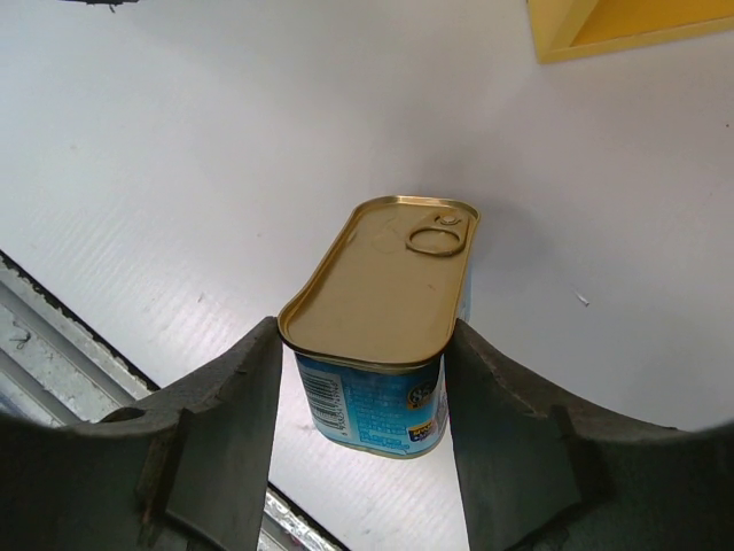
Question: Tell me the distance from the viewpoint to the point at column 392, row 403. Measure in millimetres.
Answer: 131 mm

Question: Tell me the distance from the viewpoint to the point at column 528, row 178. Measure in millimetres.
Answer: 233 mm

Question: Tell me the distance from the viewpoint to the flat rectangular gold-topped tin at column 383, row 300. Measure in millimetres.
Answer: 146 mm

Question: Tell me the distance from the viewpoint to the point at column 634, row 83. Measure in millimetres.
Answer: 231 mm

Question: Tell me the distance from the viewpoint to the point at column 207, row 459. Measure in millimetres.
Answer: 75 mm

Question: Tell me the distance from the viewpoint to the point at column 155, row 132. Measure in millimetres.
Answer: 252 mm

